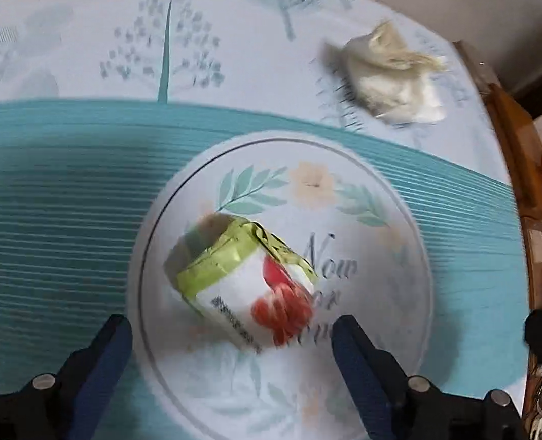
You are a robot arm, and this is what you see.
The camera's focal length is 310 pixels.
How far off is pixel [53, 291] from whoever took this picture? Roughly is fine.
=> Approximately 5 inches.
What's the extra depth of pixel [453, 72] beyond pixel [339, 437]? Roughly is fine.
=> Approximately 7 inches.
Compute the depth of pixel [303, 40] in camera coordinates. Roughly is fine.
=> Approximately 9 inches.
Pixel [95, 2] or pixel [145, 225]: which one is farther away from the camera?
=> Pixel [95, 2].
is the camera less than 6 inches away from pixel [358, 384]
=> Yep.
